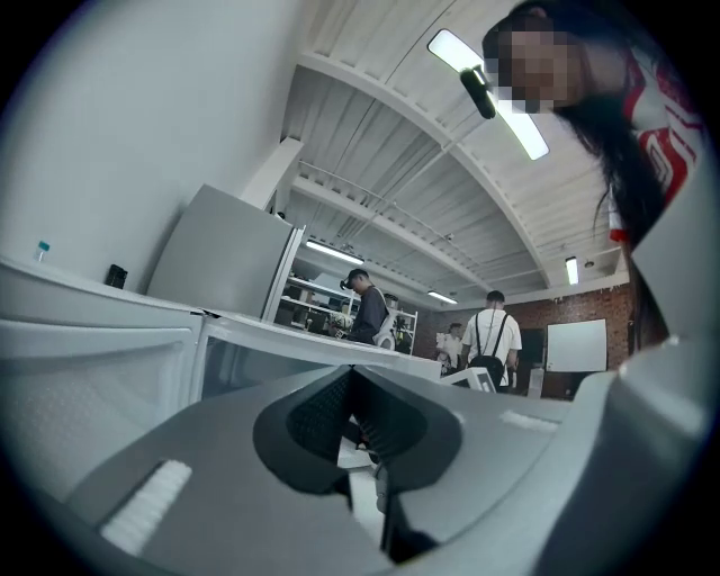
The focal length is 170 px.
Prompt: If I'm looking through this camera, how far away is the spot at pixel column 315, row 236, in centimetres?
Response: 344.7

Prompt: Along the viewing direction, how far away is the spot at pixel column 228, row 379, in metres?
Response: 0.351

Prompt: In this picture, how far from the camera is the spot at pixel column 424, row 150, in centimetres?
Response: 142.4

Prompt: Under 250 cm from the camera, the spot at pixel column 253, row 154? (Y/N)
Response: Y

